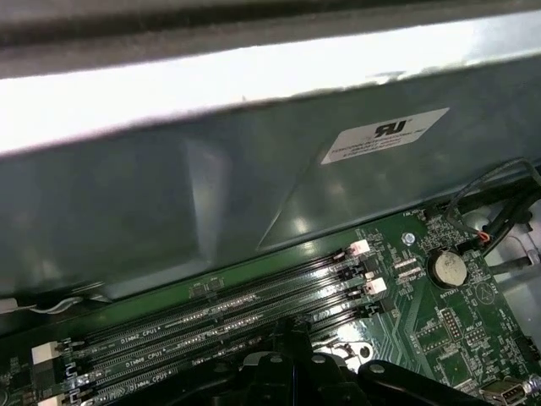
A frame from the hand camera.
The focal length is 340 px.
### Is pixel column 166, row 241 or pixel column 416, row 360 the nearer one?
Closer: pixel column 166, row 241

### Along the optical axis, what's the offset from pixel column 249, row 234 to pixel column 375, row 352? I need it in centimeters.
I'd say 3.8 centimeters.

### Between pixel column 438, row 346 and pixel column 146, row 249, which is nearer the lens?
pixel column 146, row 249

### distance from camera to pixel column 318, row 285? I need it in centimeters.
I'd say 17.7 centimeters.

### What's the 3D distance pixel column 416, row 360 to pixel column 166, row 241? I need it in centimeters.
It's about 14.7 centimeters.

